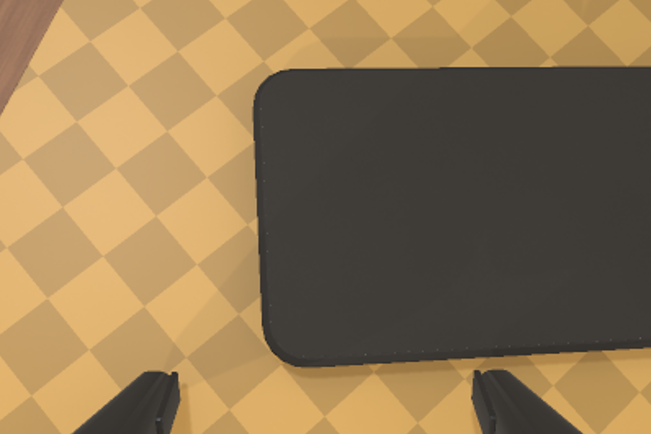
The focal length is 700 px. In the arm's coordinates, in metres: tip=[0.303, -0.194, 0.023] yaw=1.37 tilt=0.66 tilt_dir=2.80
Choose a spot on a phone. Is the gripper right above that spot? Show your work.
Phone: pixel (543, 212)
Going straight down, the gripper lands at: (322, 386)
Error right in the image ~ 0.055 m
Error up in the image ~ 0.042 m
Image right, in the arm's axes = (cos(yaw), sin(yaw)) = (cos(1.37), sin(1.37)) = (0.199, 0.980)
Image up, in the arm's axes = (-sin(yaw), cos(yaw)) = (-0.980, 0.199)
Move = error right * image right + error up * image up = 0.055 * (0.199, 0.980) + 0.042 * (-0.980, 0.199) = (-0.030, 0.062) m
Goal = tip + move = (0.303, -0.194) + (-0.030, 0.062) = (0.273, -0.132) m
Distance to move = sqrt((-0.030)**2 + 0.062**2) = 0.069 m
Lined up (within 0.02 m)? 0.069 >= 0.02, so no
